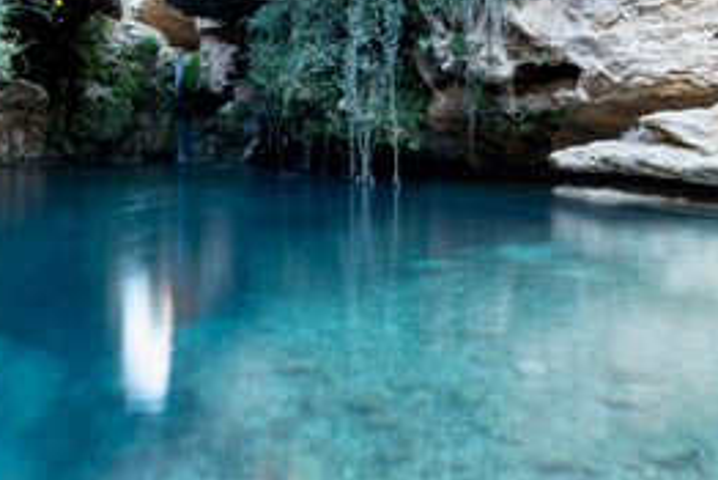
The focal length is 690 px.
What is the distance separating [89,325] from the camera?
460 cm

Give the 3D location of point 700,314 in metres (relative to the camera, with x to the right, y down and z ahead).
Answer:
(2.12, 0.44, 4.14)

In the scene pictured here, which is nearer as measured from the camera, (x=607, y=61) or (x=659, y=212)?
(x=659, y=212)

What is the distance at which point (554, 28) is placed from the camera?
1114 cm

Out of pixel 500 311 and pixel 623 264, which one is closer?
pixel 500 311

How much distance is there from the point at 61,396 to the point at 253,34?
1556cm

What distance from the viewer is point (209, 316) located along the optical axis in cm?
475

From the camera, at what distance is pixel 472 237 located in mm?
7695

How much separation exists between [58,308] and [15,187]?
944 centimetres

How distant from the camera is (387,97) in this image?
14340mm

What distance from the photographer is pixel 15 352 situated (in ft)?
13.4

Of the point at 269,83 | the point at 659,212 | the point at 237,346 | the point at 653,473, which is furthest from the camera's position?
the point at 269,83

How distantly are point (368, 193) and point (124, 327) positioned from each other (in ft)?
31.0

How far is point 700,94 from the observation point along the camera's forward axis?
31.3ft

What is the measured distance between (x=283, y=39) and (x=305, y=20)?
130cm

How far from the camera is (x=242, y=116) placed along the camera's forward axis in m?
22.2

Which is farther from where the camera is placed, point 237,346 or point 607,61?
point 607,61

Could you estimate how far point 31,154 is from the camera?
18.7 meters

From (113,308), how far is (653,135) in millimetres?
7642

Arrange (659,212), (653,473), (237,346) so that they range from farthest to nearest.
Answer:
(659,212) → (237,346) → (653,473)

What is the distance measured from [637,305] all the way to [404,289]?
5.63ft

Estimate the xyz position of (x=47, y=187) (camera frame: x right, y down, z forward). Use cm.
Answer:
(-578, -107, 1360)

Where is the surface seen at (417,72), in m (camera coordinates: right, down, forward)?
(1.35, -3.71, 14.76)
